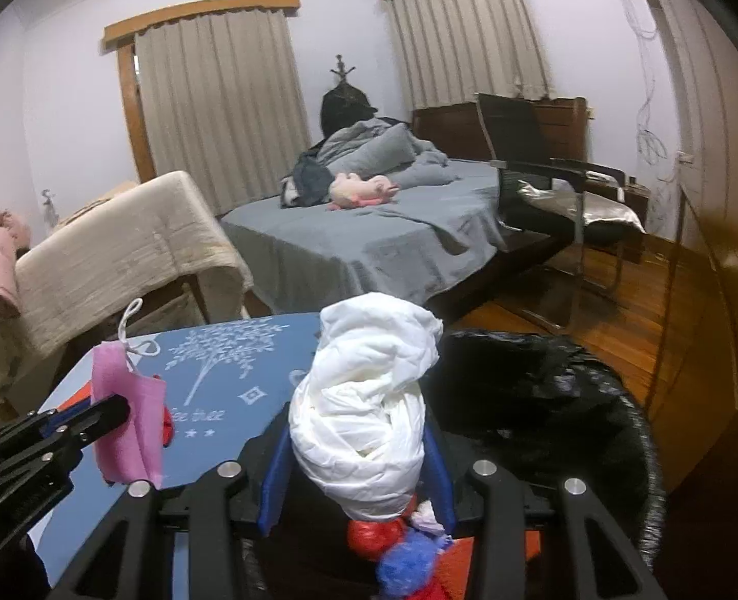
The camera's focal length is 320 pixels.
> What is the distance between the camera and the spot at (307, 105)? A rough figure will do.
Approximately 2.68 meters.
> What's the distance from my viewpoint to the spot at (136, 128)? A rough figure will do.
Approximately 1.81 meters.
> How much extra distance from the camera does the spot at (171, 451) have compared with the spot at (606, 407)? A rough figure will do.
Approximately 0.06 meters.
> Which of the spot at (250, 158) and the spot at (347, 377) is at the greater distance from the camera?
The spot at (250, 158).
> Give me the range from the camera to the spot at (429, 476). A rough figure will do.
Approximately 0.09 meters.
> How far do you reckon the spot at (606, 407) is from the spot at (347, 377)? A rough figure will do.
Approximately 0.23 meters.
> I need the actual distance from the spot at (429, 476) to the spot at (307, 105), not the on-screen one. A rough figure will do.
Approximately 3.35 meters.
